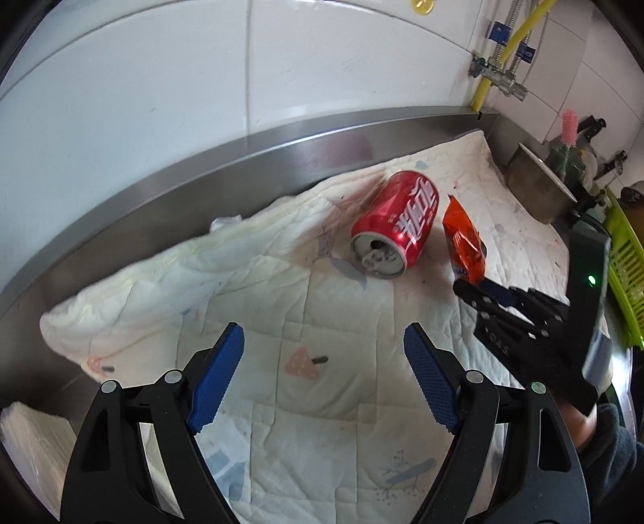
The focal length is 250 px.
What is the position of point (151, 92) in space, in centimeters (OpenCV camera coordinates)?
(-9.6, -9.3, 8.8)

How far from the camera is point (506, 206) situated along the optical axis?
1.200ft

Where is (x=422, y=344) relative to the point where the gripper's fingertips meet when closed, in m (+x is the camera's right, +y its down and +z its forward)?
(0.041, 0.000, -0.037)

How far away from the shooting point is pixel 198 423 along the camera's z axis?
2.28 inches

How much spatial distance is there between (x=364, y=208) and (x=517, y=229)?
30.1 cm

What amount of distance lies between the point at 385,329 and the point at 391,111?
0.734 ft

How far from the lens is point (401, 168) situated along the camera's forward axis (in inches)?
11.16

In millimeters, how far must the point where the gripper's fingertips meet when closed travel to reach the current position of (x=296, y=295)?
90

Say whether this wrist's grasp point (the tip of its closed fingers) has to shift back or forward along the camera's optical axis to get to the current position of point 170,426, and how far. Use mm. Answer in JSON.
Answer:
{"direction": "back", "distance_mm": 83}

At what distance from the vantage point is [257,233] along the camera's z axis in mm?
169

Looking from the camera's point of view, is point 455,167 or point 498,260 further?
point 455,167

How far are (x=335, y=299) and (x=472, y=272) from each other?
13.4 cm

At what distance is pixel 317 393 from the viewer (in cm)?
17.2

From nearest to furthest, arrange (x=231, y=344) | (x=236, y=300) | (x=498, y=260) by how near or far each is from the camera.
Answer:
1. (x=231, y=344)
2. (x=236, y=300)
3. (x=498, y=260)

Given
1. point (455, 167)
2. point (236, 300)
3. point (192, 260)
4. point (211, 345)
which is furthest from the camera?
point (455, 167)

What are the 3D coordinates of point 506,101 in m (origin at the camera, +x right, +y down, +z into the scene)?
(0.466, -0.406, 0.404)

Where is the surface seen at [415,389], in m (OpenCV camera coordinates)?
(0.078, 0.110, 0.182)

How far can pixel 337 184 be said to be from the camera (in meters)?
0.22

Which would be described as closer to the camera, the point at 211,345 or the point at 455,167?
the point at 211,345

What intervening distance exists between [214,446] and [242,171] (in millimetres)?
195

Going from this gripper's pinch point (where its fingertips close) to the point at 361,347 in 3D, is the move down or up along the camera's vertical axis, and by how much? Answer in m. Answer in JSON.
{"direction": "down", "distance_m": 0.038}

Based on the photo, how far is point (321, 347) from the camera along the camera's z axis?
0.19 metres

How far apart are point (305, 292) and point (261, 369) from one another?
0.08 metres

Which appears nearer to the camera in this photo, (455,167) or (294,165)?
(294,165)

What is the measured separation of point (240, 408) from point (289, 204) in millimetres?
158

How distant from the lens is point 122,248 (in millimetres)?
118

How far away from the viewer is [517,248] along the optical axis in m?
0.30
